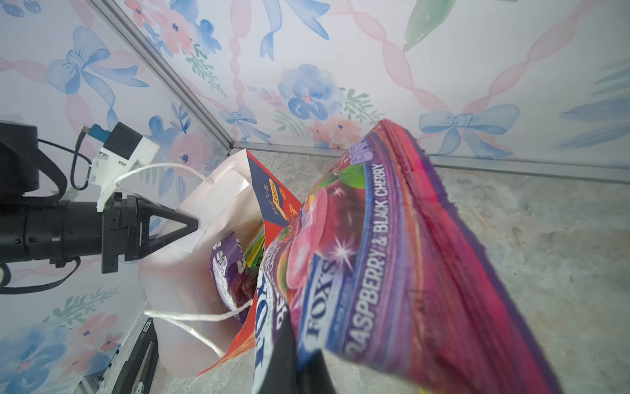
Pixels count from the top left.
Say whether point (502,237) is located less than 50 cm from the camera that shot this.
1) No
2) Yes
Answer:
2
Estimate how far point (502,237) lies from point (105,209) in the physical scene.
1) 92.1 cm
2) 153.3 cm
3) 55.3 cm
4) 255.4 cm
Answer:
3
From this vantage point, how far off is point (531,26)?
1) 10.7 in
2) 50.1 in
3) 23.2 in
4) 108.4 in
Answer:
1
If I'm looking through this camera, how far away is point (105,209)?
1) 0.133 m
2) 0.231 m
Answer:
2
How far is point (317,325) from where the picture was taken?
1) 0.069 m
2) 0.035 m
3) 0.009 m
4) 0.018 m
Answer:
1
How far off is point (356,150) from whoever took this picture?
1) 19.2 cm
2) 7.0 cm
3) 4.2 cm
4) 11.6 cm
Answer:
4
